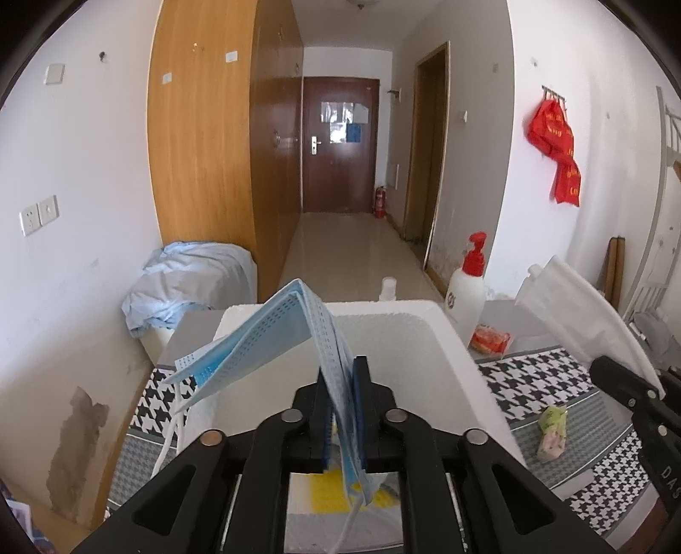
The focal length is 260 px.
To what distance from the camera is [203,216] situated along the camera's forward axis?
1158 millimetres

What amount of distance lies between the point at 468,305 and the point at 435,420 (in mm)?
173

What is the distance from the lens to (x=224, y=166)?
1035 millimetres

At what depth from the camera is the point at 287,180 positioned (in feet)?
7.096

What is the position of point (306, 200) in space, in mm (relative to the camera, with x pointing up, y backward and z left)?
(1355, -3500, 513)

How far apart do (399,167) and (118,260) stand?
2.831m

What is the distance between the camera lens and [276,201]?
171.8 cm

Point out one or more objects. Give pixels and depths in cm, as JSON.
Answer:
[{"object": "blue face masks", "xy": [272, 336], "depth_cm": 11.5}, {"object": "white foam box", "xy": [430, 336], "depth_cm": 18.6}]

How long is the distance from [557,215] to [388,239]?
73.56 inches

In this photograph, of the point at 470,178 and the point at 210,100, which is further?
the point at 470,178

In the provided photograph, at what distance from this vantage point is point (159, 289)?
92.9 cm

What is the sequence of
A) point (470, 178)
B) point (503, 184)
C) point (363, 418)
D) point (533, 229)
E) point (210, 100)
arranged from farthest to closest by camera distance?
point (470, 178) > point (533, 229) > point (503, 184) > point (210, 100) > point (363, 418)

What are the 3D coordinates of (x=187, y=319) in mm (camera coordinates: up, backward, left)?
(-42, -430, 292)

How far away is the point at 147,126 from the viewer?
0.834 m

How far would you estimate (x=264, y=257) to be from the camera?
1.445m

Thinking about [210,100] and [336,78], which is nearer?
[210,100]

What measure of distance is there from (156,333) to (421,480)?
1.177 meters

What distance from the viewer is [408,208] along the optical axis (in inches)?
101.78
